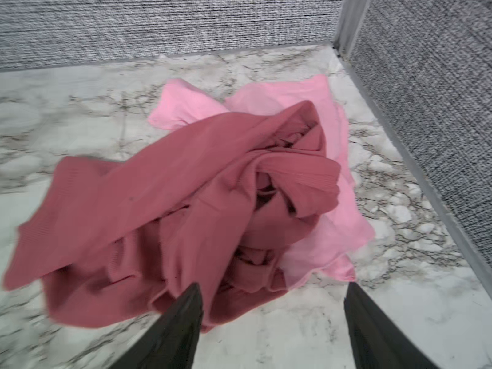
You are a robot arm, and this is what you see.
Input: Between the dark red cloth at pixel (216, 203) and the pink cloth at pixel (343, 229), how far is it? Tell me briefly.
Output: Approximately 0.147 m.
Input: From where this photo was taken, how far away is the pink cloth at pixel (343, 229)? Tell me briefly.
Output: Looks like 0.227 m.
